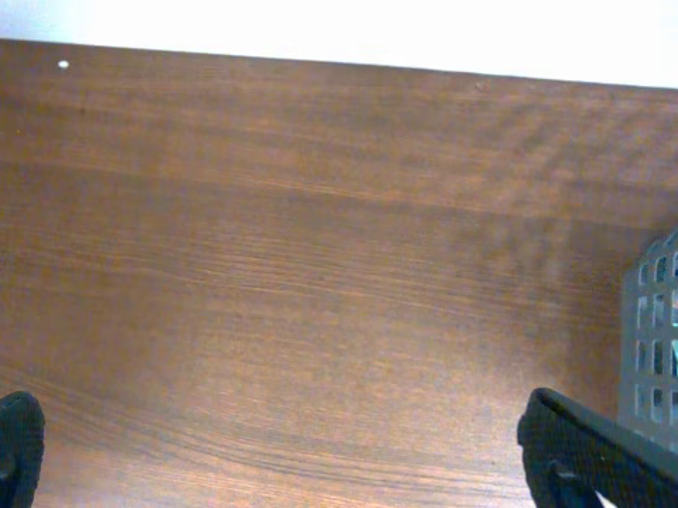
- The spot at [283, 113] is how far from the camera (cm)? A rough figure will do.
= 49
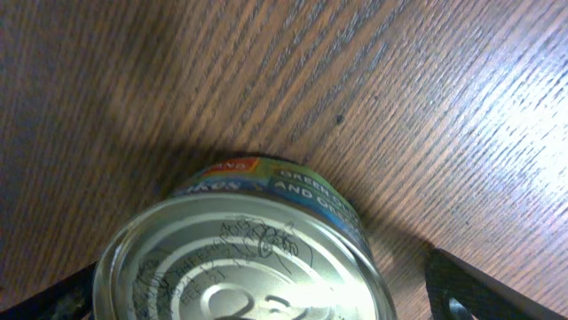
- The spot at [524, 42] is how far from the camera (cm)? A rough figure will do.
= 7
